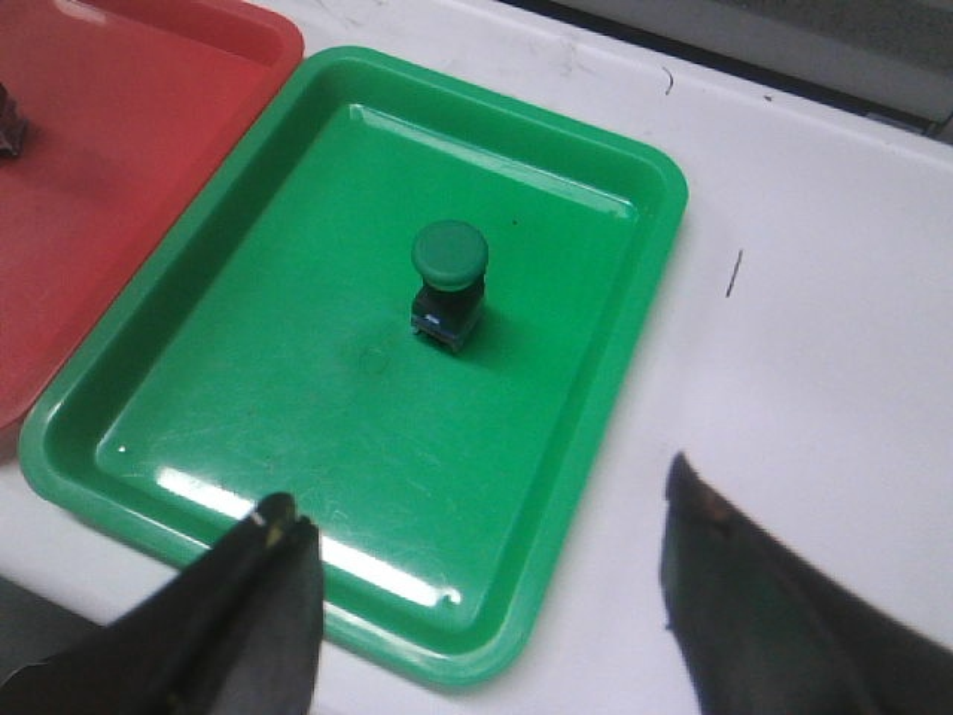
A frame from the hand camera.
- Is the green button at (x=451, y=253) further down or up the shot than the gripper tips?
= up
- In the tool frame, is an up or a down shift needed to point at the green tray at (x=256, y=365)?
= down
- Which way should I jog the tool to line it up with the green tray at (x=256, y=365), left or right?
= left
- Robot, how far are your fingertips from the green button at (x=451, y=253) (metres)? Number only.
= 0.246
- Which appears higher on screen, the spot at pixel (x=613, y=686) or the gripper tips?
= the gripper tips
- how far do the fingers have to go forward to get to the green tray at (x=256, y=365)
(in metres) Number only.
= 0.270
